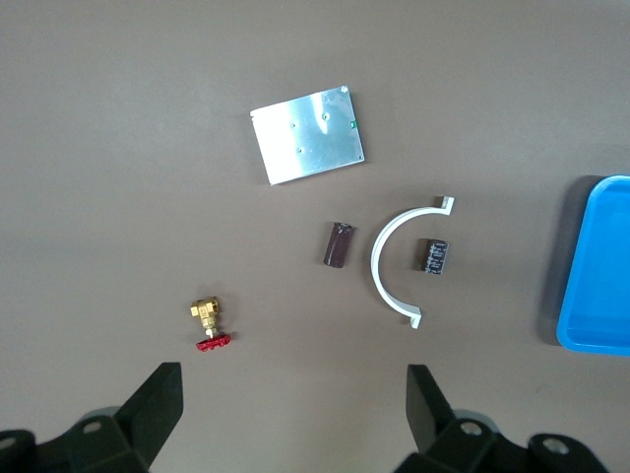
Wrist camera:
Prompt: On which side of the dark brown electrolytic capacitor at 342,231 do the gripper's jaws appear in the photo, left or right?
Response: left

Prompt: Where the dark brown electrolytic capacitor at 342,231 currently is, that's where the silvery metal plate at 307,135 should go; what's the move in the camera's left/right, up/down and forward/back directions? In cm, please.
Response: right by 4.7; down by 12.4; forward by 3.9

